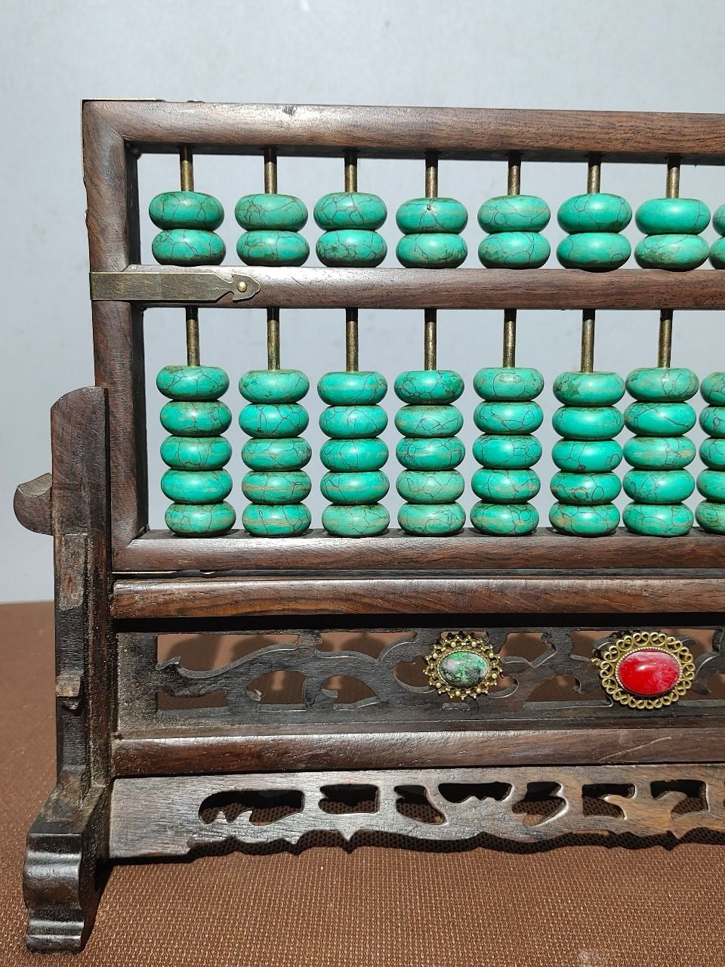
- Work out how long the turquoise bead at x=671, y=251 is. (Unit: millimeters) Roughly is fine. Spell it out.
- nineteen millimetres
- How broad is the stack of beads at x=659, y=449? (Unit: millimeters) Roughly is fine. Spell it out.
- nineteen millimetres
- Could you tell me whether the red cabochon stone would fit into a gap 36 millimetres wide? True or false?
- true
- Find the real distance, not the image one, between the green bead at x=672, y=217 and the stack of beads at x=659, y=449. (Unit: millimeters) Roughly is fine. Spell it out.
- sixty-two millimetres
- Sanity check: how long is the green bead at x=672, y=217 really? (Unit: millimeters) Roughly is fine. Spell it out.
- twenty millimetres
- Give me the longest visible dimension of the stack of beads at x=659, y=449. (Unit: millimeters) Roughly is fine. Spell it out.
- forty-six millimetres
